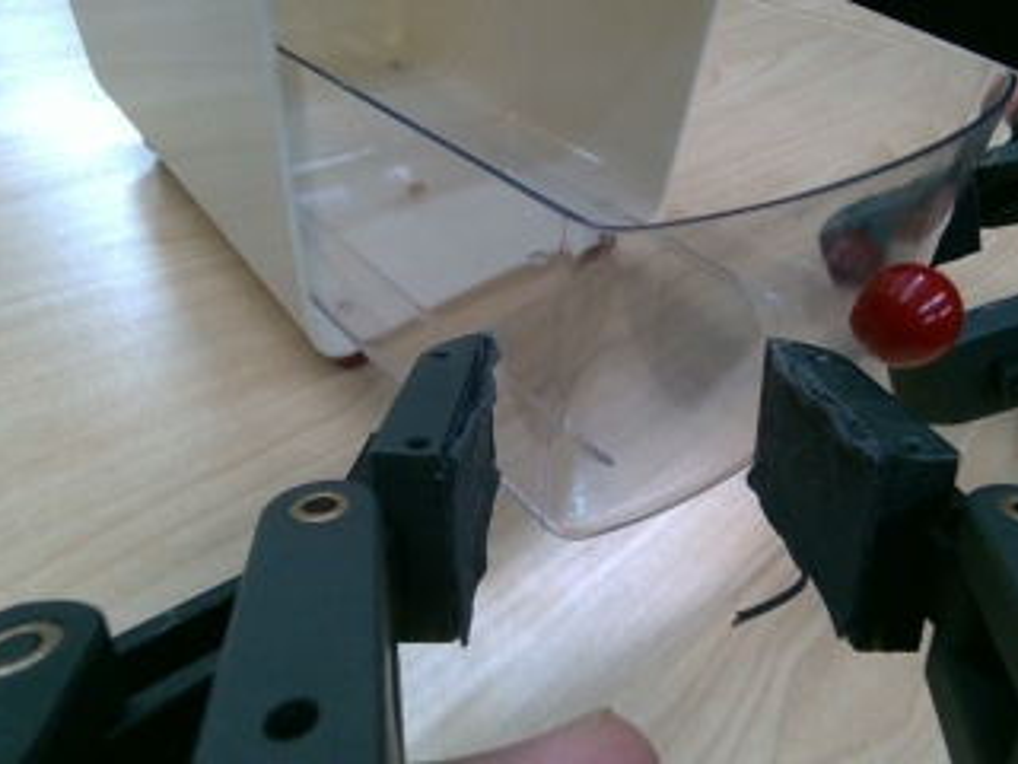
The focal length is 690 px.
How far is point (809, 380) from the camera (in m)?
0.09
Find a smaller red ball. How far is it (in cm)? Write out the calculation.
Location: (908, 304)
Endpoints: (870, 277), (945, 352)
Span in the image = √((945 - 870)² + (352 - 277)²) = 106 px
Real span ≈ 1.6 cm
Depth = focal length · real span / span in the image = 690 · 1.6 / 106 = 10.4 cm
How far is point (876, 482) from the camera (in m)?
0.07
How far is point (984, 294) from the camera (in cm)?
26.1
